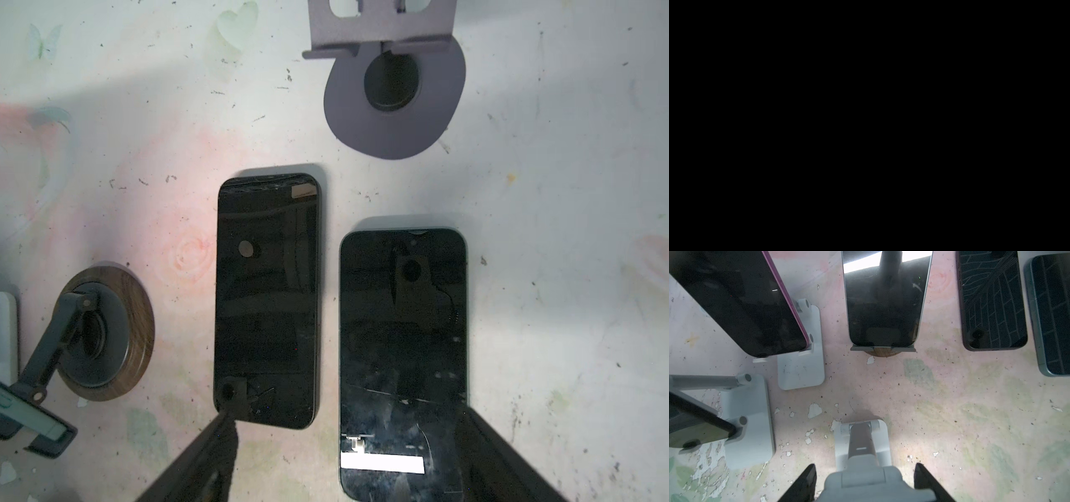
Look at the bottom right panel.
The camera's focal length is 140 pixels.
Q: Could you estimate how far pixel x=895, y=267 is from the camera? Tell me briefly.
A: About 4.3 inches from the camera.
Q: Work out which of the phone at x=885, y=301 and pixel x=968, y=259 is closer to the camera. Tell me briefly.
A: The phone at x=885, y=301.
Q: Which would the camera see as farther away: pixel x=811, y=270 or pixel x=789, y=328? Tell me briefly.
A: Pixel x=811, y=270.
Q: From where this photo was taken, how far away is pixel x=1011, y=342? Tell me briefly.
A: Roughly 6.7 inches from the viewpoint.
Q: Give me the depth of pixel x=803, y=485. Tell me briefly.
A: 2.9 inches, roughly.
Q: Depth reading at pixel x=973, y=446? Answer in a sentence.
A: It's about 6.6 inches away.
